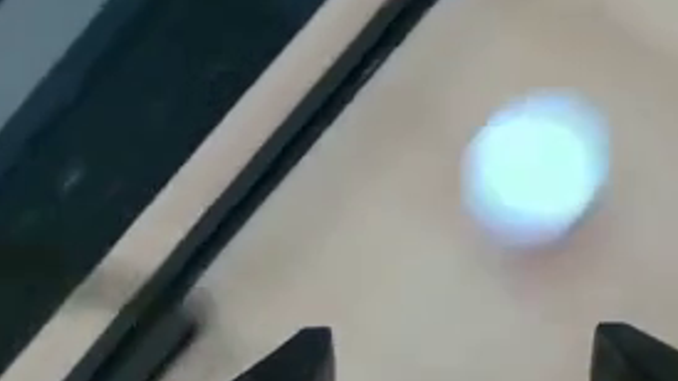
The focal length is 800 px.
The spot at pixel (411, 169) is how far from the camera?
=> 9.0 inches.
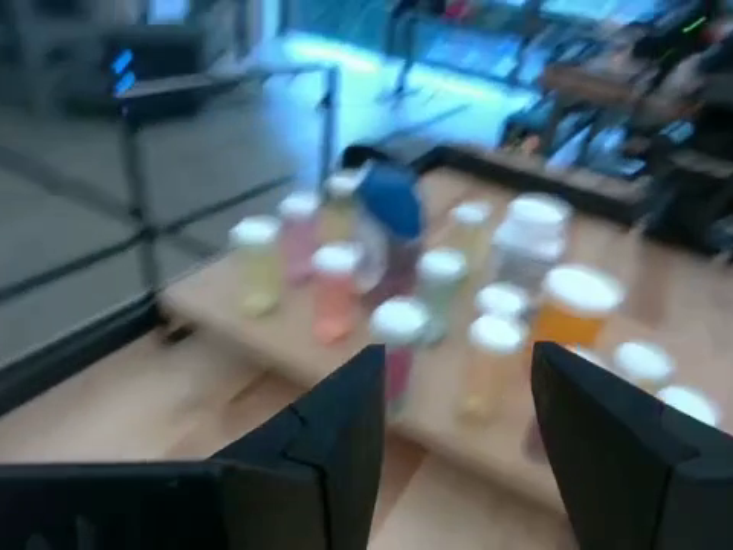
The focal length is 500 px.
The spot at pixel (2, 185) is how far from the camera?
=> 89.0 inches.
